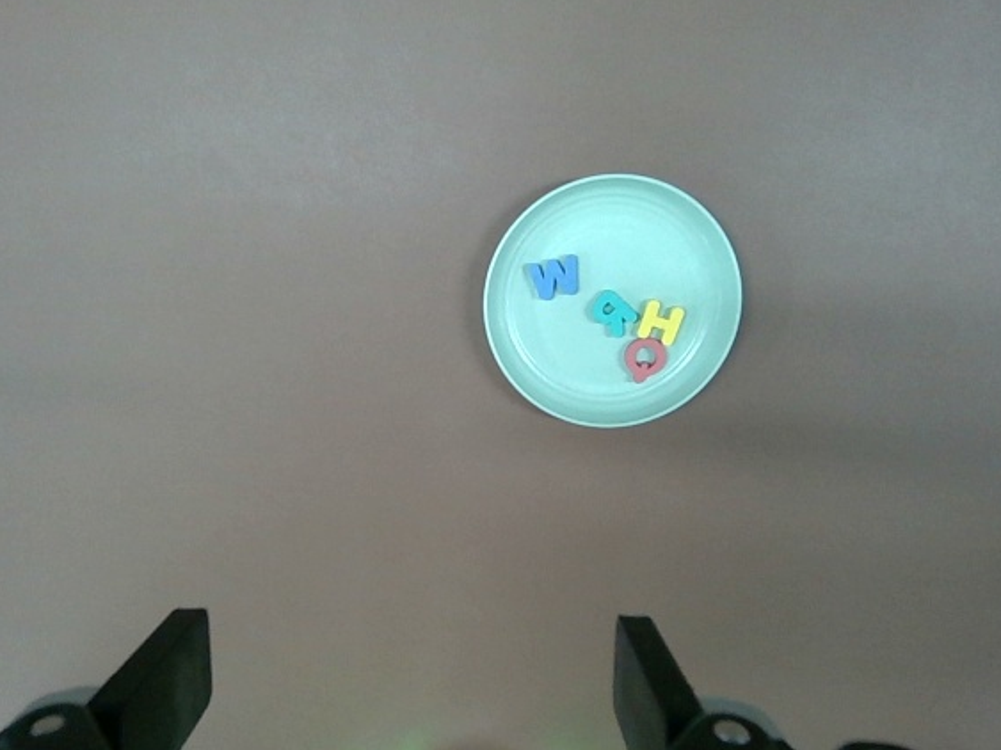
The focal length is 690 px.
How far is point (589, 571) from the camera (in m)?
0.63
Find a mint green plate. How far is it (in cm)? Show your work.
Pixel: (642, 239)
Edge pixels: (484, 301), (740, 301)
Apparent span = 740 - 484 = 256 px
Actual span: about 19.9 cm
Depth = focal length * actual span / apparent span = 690 * 19.9 / 256 = 53.6 cm
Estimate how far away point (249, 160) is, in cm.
56.5
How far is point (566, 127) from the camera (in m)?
0.54
